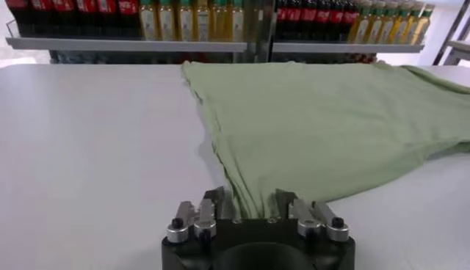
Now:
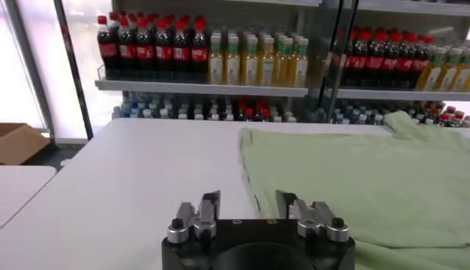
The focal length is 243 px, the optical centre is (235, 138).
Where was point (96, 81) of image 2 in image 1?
[8, 39]
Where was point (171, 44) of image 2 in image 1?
out of view
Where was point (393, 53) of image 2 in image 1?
[325, 5]
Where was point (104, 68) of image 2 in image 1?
[16, 23]
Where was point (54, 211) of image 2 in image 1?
out of view
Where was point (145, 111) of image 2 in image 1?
hidden
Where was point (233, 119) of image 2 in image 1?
hidden
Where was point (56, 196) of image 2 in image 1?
out of view
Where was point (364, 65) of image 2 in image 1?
[299, 18]
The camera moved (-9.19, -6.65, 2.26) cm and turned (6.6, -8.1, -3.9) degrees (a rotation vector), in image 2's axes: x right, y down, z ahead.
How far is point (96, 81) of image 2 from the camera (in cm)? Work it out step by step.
Match in image 1: (8, 39)
Lens distortion: small
Without the rotation = (8, 39) rotated by (-6.6, 8.1, 3.9) degrees = (77, 67)
Parallax in x = 77 - 96 = -19 px
Pixels from centre = 77 - 235 = -158 px
Depth = (focal length · move right - pixels from centre · move ahead) / parallax = (243 · (-9.19) - (-158) · 2.26) / (-19) = (-2233.17 - (-357.08)) / (-19) = -1876.09 / (-19) = 98.7 cm
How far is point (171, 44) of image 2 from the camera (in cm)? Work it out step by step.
Match in image 1: out of view, so can't triangulate
Estimated depth ≈ 94.0 cm
